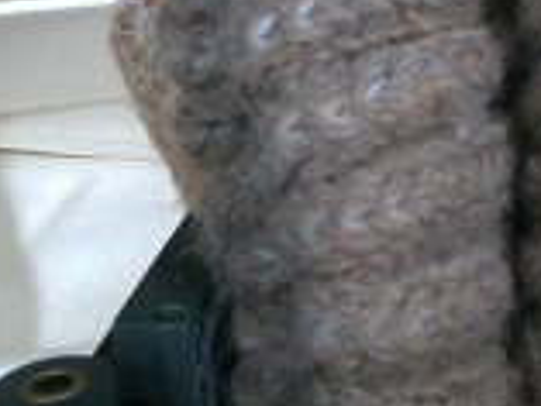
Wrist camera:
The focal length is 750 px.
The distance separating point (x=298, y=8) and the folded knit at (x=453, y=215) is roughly 0.02 m.
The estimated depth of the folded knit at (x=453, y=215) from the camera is 0.07 m.
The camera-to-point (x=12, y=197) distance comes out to 0.30 m.
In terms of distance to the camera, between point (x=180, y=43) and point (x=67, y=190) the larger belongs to point (x=67, y=190).
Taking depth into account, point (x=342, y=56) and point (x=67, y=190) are 0.26 m apart.
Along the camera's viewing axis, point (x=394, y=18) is 0.07 m out.
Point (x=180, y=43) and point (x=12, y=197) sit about 0.25 m from each other.
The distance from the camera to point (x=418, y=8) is 0.07 m.
